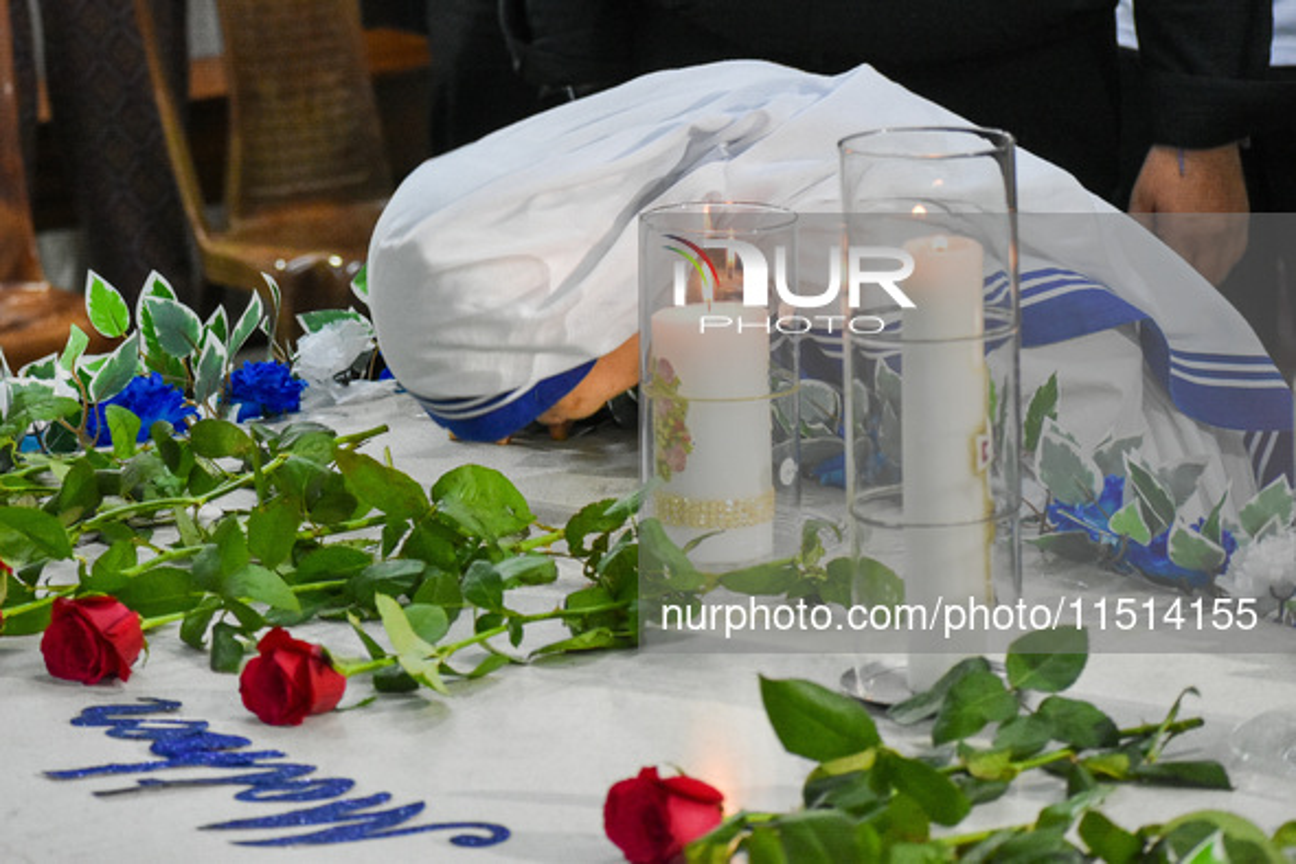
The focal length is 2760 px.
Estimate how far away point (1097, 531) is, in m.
2.281
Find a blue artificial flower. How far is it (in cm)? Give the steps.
Position in the image: (1132, 549)
Opposite edges: (1051, 503), (1213, 575)
Size in pixels = sqrt((1213 - 1051)^2 + (575 - 503)^2) = 177 px
True size ≈ 14.7 cm
Depth = focal length * true size / size in pixels = 2760 * 14.7 / 177 = 229.2 cm
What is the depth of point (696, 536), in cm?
217.9
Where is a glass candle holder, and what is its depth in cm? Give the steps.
Position in the image: (935, 382)
Opposite edges: (930, 128), (930, 685)
Size in pixels = 685 - 128 = 557 px
True size ≈ 38.7 cm
Depth = focal length * true size / size in pixels = 2760 * 38.7 / 557 = 191.8 cm
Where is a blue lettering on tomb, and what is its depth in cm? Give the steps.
Position in the image: (257, 783)
Opposite edges: (73, 722), (503, 840)
Size in pixels = sqrt((503 - 73)^2 + (840 - 722)^2) = 446 px
True size ≈ 31.7 cm
Depth = focal length * true size / size in pixels = 2760 * 31.7 / 446 = 196.2 cm
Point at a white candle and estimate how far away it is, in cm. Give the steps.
Position in the image: (946, 446)
Opposite edges: (928, 687), (946, 235)
Size in pixels = sqrt((946 - 928)^2 + (687 - 235)^2) = 452 px
True size ≈ 31.3 cm
Depth = focal length * true size / size in pixels = 2760 * 31.3 / 452 = 191.1 cm
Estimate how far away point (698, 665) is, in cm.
211.1
